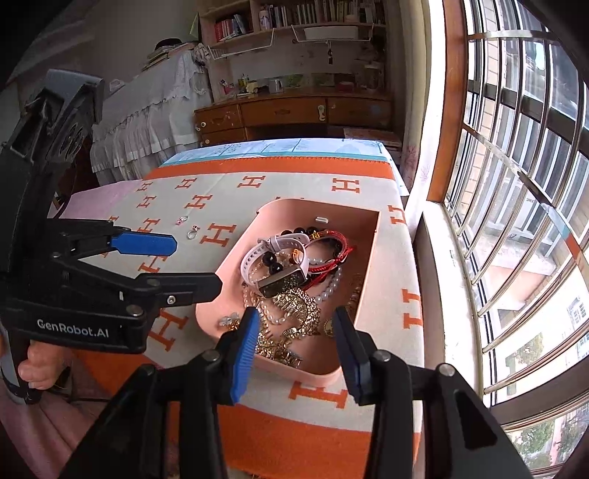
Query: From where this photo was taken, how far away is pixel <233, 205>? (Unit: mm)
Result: 357 millimetres
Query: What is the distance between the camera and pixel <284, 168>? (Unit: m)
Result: 0.433 metres
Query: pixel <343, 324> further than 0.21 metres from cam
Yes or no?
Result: no
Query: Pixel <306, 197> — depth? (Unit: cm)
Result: 35.0 centimetres
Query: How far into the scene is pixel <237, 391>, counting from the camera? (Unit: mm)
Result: 67 millimetres
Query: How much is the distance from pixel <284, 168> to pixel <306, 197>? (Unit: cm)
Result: 12.4 centimetres
